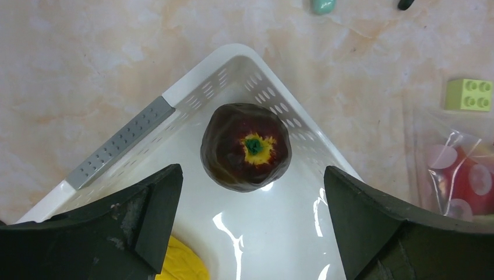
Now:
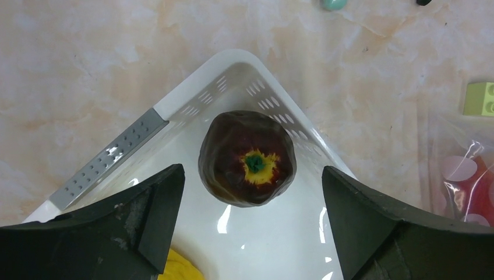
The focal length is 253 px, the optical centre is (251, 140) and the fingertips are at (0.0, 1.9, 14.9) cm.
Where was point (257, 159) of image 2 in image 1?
[255, 142]
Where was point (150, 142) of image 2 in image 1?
[156, 131]
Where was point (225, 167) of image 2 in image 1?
[226, 150]
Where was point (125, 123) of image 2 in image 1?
[130, 118]
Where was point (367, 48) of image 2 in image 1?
[355, 48]
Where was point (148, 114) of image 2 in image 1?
[156, 101]
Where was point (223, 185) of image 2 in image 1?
[225, 167]
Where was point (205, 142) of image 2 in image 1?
[207, 131]
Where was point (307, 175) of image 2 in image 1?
[302, 165]
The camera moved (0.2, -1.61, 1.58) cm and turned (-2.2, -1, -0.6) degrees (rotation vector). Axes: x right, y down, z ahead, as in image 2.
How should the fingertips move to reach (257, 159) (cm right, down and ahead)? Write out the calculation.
Match in image 1: (255, 142)
Lens distortion: small
With the camera's turn undone = (255, 142) rotated by (2.2, 1, 0.6) degrees = (259, 132)
Parallax in y = 132 - 159 = -27 px
Pixels from centre = 132 - 140 = -8 px
Depth = (focal length · move down - pixels from centre · move ahead) / parallax = (253 · (-1.61) - (-8) · 1.58) / (-27) = (-407.33 - (-12.64)) / (-27) = -394.69 / (-27) = 14.6 cm
Right of the camera = (x - centre x) · depth / focal length = (257 - 251) · 14.6 / 253 = 0.3 cm
Down from the camera = (y - centre y) · depth / focal length = (159 - 140) · 14.6 / 253 = 1.1 cm
From the fingertips = (right, down, depth) - fingertips = (0.3, 1.1, 14.6) - (0.0, 1.9, 14.9) = (0.3, -0.8, -0.3) cm
Between the fingers? yes
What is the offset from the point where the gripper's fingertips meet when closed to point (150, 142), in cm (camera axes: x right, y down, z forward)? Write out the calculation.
Match in image 1: (156, 131)
Lens distortion: small
With the camera's turn undone = (156, 131) rotated by (2.2, 1, 0.6) degrees = (161, 120)
Parallax in y = 120 - 142 = -22 px
Pixels from centre = 120 - 140 = -20 px
Depth = (focal length · move down - pixels from centre · move ahead) / parallax = (253 · (-1.61) - (-20) · 1.58) / (-22) = (-407.33 - (-31.6)) / (-22) = -375.73 / (-22) = 17.1 cm
Right of the camera = (x - centre x) · depth / focal length = (150 - 251) · 17.1 / 253 = -6.8 cm
Down from the camera = (y - centre y) · depth / focal length = (142 - 140) · 17.1 / 253 = 0.1 cm
From the fingertips = (right, down, depth) - fingertips = (-6.8, 0.1, 17.1) - (0.0, 1.9, 14.9) = (-6.8, -1.8, 2.2) cm
Between the fingers? no
